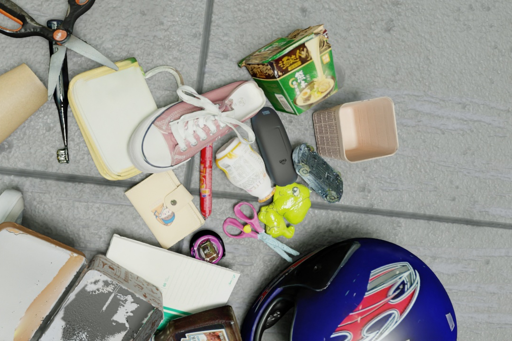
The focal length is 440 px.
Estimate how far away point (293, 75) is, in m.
0.627
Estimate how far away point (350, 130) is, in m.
0.652
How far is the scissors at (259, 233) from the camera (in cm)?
71.5
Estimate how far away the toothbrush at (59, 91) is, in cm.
65.6
